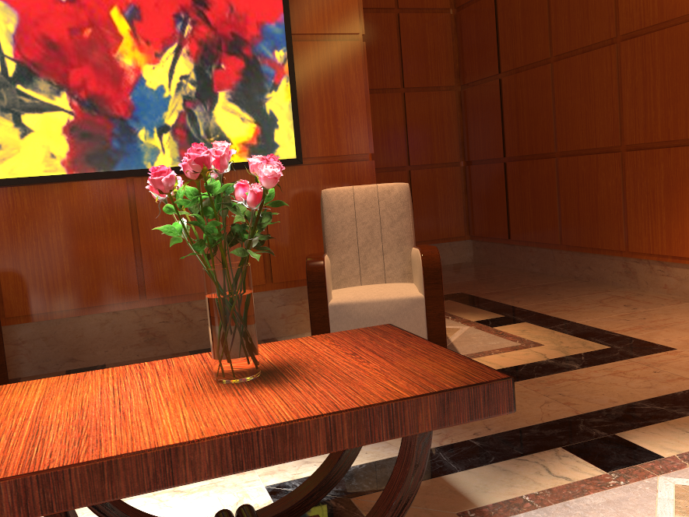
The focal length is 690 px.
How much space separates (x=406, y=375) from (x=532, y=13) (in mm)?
5153

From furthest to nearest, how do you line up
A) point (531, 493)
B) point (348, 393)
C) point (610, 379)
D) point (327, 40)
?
1. point (327, 40)
2. point (610, 379)
3. point (531, 493)
4. point (348, 393)

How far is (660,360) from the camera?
339 cm

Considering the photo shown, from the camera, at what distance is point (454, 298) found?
5469mm

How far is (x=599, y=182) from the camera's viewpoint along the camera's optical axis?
5.42m

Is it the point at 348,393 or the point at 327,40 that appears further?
the point at 327,40

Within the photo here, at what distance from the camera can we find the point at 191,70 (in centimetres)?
419

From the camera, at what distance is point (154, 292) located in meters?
4.29

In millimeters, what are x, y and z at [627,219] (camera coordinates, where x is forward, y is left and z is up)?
(5172, -2134, 290)

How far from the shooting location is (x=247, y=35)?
429cm

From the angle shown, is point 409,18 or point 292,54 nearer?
point 292,54

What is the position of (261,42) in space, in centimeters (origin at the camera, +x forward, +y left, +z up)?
(432, 52, 136)

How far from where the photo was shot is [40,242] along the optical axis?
4056 mm

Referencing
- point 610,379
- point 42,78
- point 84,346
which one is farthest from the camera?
point 84,346

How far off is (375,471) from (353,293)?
1522 millimetres

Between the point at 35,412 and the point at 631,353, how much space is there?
2943 millimetres

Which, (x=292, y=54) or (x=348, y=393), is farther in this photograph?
(x=292, y=54)

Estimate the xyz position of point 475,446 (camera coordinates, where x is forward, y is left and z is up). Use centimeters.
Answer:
(254, -48, -69)

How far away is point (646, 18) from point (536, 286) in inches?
86.2

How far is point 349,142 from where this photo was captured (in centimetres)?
463

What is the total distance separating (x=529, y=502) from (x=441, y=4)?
6.09 m

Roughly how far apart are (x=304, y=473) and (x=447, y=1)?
5963 mm

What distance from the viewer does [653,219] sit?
4927 millimetres
